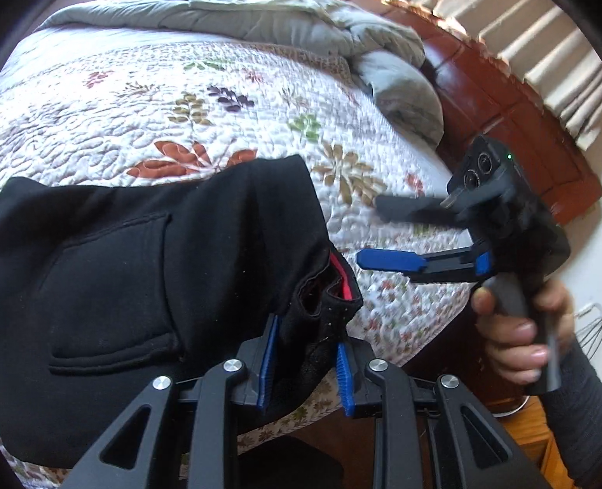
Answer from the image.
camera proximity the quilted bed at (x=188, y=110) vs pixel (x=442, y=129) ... quilted bed at (x=188, y=110)
